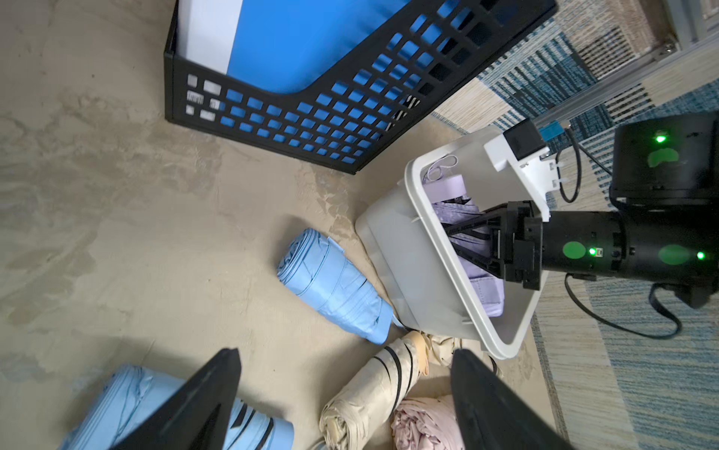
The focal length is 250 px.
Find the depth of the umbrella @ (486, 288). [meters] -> Roughly 0.299 meters from the viewpoint.
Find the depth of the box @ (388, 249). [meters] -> Roughly 0.330 meters from the viewpoint.
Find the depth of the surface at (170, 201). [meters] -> Roughly 0.261 meters from the viewpoint.
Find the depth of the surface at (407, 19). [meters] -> Roughly 0.198 meters from the viewpoint.
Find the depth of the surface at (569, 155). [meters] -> Roughly 0.611 meters from the viewpoint.
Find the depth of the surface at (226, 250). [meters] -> Roughly 0.274 meters from the viewpoint.
